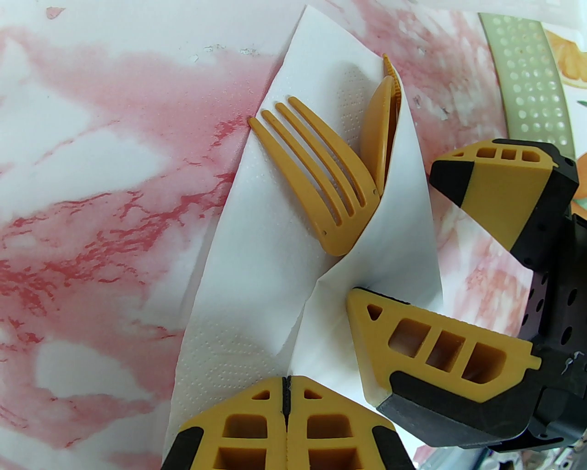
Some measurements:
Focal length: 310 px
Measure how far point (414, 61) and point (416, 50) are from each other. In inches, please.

0.4 in.

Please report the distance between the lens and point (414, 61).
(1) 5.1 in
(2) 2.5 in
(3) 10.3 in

1

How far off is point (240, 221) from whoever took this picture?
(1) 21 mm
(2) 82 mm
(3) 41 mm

2

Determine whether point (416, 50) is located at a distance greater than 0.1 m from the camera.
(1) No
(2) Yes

2

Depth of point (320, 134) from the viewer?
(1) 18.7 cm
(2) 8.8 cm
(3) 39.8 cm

2

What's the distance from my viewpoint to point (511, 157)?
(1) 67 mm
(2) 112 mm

2

